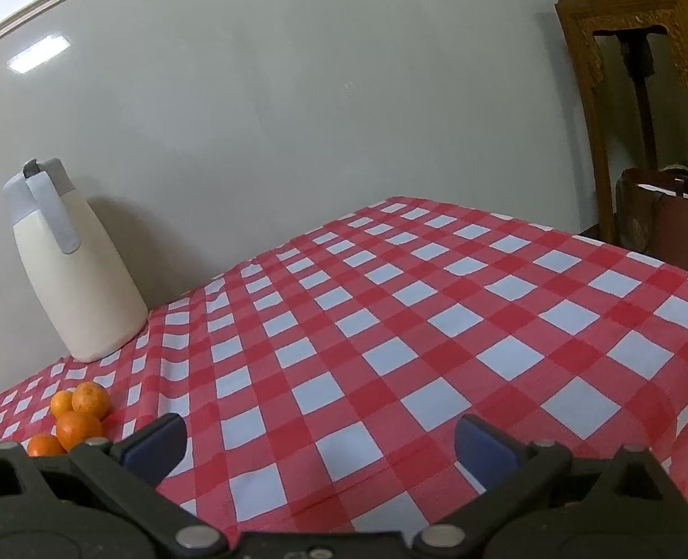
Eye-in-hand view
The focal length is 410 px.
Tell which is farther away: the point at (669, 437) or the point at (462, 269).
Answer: point at (462, 269)
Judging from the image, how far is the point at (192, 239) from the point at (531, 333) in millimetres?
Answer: 506
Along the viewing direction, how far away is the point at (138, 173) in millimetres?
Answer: 548
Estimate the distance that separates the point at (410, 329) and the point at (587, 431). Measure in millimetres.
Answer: 160
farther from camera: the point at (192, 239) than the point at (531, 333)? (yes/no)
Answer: Yes
